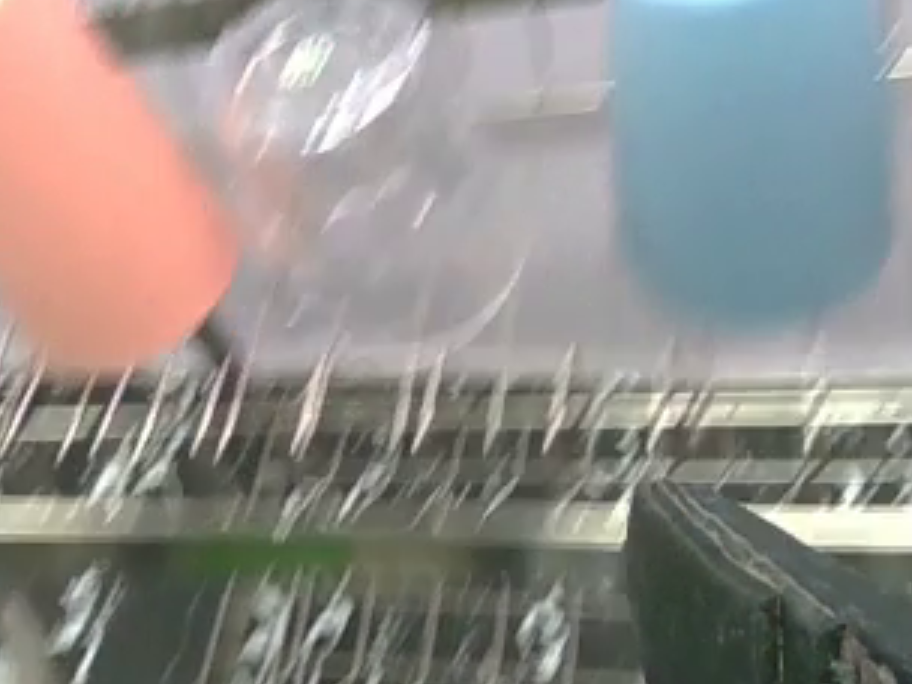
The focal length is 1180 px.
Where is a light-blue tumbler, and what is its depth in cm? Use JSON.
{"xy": [754, 115], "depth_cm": 28.3}
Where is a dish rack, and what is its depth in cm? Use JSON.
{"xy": [400, 505], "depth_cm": 28.9}
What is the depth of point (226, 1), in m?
0.48
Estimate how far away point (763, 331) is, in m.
0.33
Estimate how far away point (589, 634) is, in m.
0.65
